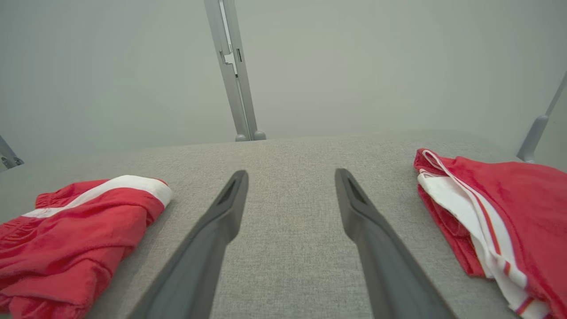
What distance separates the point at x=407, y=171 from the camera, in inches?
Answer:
Looks like 11.5 inches.
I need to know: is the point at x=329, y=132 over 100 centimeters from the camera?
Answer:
nope
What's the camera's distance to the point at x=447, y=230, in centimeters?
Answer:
It's about 20.7 centimeters away.
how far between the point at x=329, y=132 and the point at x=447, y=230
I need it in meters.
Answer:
roughly 0.552 meters
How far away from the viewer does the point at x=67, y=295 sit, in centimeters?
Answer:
The point at x=67, y=295 sits about 14.8 centimeters away.
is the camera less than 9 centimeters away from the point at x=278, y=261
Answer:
nope
